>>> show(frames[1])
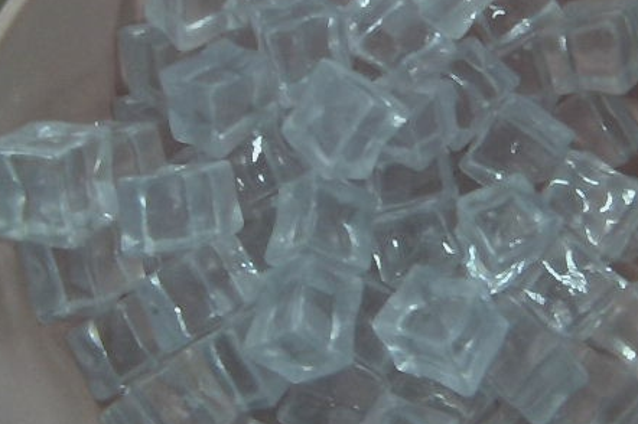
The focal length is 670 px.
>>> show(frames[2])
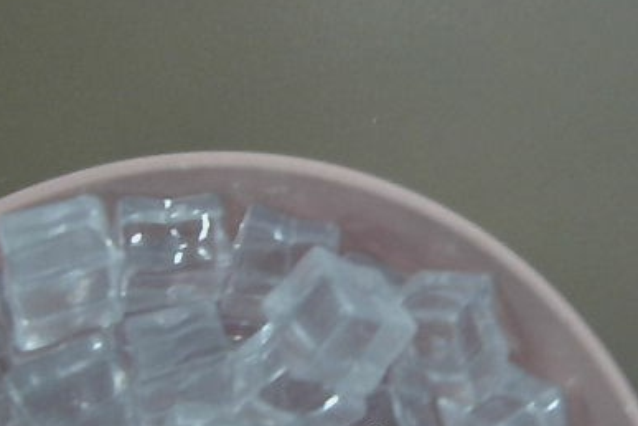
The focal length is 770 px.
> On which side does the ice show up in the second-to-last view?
Right.
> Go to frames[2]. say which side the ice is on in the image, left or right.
Left.
